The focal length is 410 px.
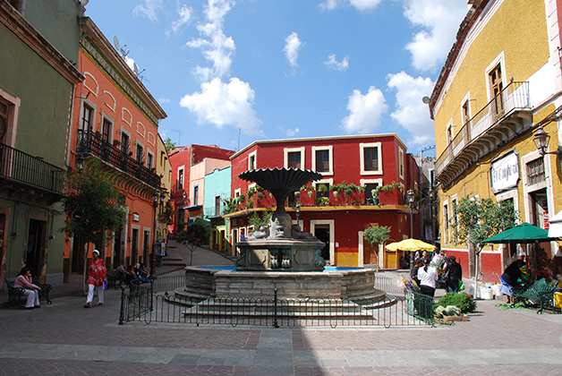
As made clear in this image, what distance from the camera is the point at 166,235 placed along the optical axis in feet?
125

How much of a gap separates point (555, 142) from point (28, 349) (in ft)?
41.3

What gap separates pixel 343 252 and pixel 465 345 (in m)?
24.0

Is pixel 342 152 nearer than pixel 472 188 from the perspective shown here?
No

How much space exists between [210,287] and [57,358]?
4.86 m

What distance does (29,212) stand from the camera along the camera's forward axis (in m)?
13.6

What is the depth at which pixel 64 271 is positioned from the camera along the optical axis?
16.0m

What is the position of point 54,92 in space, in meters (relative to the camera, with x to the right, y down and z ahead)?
(-8.46, -3.55, 15.16)

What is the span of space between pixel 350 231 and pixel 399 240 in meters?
3.68

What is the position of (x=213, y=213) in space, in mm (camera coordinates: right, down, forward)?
(-6615, 2497, 39812)

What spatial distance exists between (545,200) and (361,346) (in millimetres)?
8630

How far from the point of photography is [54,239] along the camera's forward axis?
49.6 feet

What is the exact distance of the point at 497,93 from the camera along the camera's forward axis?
14969mm

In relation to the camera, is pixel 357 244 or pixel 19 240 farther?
pixel 357 244

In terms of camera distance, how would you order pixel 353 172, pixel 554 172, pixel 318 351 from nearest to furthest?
pixel 318 351 < pixel 554 172 < pixel 353 172

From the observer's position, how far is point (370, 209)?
98.0ft

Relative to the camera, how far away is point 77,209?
12758mm

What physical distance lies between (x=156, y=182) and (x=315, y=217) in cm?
1229

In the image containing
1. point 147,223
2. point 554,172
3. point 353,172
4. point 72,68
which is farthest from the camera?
point 353,172

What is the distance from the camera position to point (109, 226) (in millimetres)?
13164

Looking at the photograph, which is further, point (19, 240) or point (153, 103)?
point (153, 103)

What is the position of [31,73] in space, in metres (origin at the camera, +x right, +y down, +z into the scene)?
(-8.49, -3.89, 13.85)

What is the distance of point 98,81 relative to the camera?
61.6 ft
